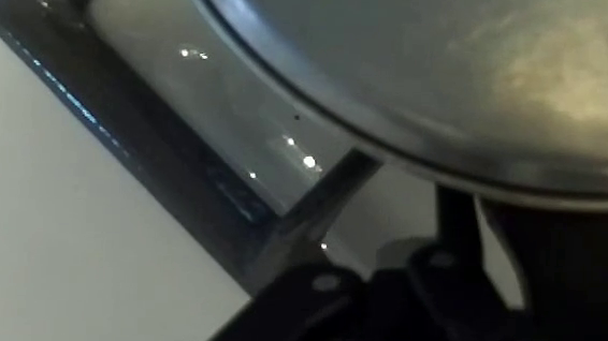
**Could you tell me how far apart the spot at pixel (569,220) and the spot at pixel (140,31) really are in centimeters?**
14.2

**Range to the spot at pixel (60,100) in centimeters?**
22.1

**Which would the camera see as farther away: the spot at pixel (59,54) or the spot at pixel (569,220)?**
spot at pixel (59,54)

